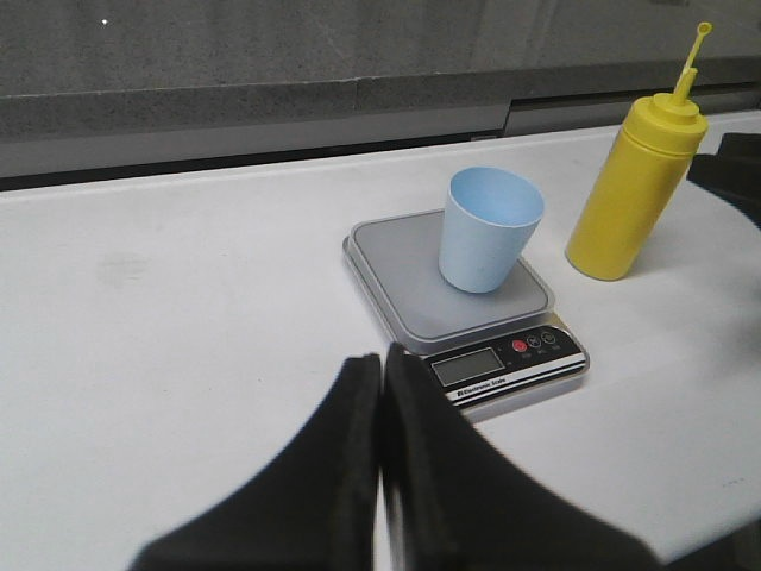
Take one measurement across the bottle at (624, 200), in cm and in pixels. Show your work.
True span ≈ 20.4 cm
Edge pixels: (585, 274), (696, 69)
Apparent span = √((696 − 585)² + (274 − 69)²) = 233 px
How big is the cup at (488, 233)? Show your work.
True span ≈ 10.0 cm
Edge pixels: (475, 292), (502, 170)
Apparent span = √((502 − 475)² + (292 − 170)²) = 125 px
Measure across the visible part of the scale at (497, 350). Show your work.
True span ≈ 20.7 cm
Edge pixels: (385, 219), (548, 397)
Apparent span = √((548 − 385)² + (397 − 219)²) = 241 px
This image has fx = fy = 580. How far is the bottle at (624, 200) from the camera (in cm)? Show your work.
Depth = focal length × true span / apparent span = 580 × 20.4 / 233 = 50.8 cm
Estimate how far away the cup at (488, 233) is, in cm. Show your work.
Depth = focal length × true span / apparent span = 580 × 10.0 / 125 = 46.4 cm
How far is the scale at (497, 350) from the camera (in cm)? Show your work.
Depth = focal length × true span / apparent span = 580 × 20.7 / 241 = 49.8 cm
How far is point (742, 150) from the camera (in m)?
0.444
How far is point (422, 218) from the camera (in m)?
0.546
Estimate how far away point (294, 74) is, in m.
0.593
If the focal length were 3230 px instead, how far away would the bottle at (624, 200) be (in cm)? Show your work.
Depth = focal length × true span / apparent span = 3230 × 20.4 / 233 = 282.8 cm
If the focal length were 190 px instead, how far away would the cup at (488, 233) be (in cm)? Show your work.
Depth = focal length × true span / apparent span = 190 × 10.0 / 125 = 15.2 cm
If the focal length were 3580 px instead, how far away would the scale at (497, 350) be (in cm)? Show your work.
Depth = focal length × true span / apparent span = 3580 × 20.7 / 241 = 307.5 cm
